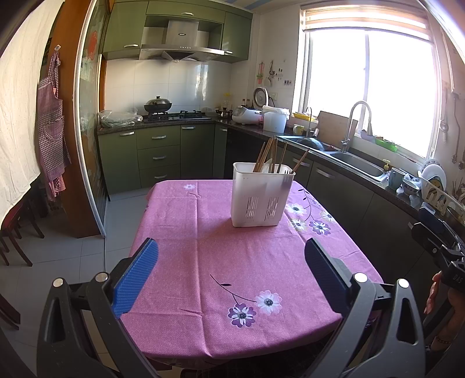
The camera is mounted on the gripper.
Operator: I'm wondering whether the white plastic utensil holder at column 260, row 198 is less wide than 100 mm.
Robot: No
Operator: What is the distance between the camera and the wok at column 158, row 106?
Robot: Approx. 1650 mm
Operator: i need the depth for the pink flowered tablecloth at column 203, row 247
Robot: Approx. 389 mm
